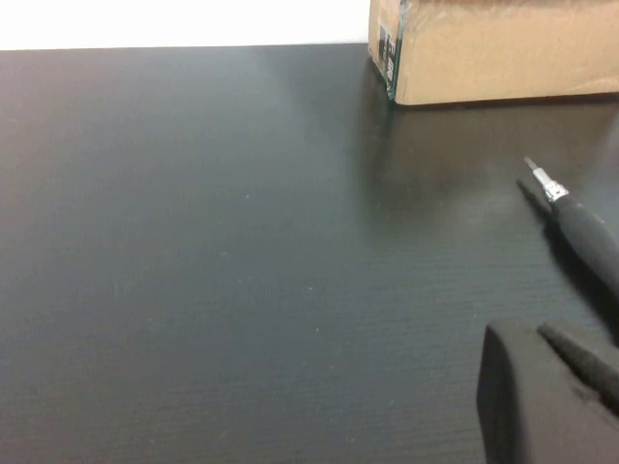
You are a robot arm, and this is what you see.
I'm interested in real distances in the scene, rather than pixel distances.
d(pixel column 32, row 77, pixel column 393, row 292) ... 0.37 m
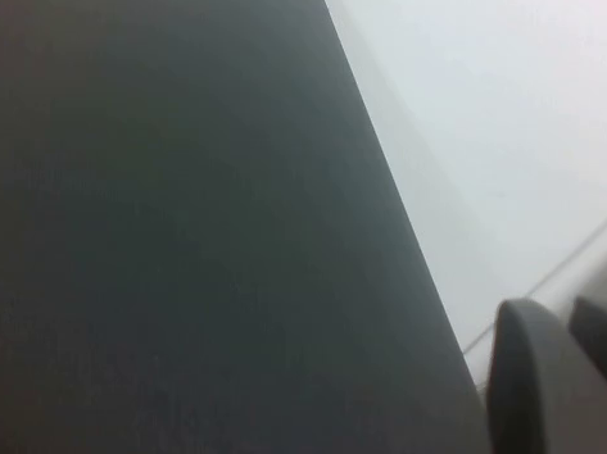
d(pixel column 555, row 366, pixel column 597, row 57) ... 0.39 m
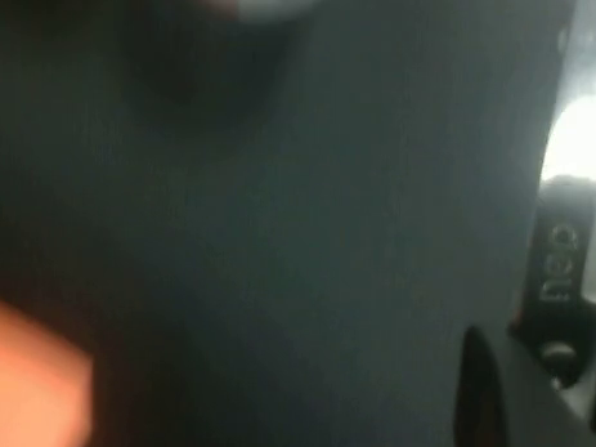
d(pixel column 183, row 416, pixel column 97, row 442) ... 0.03 m
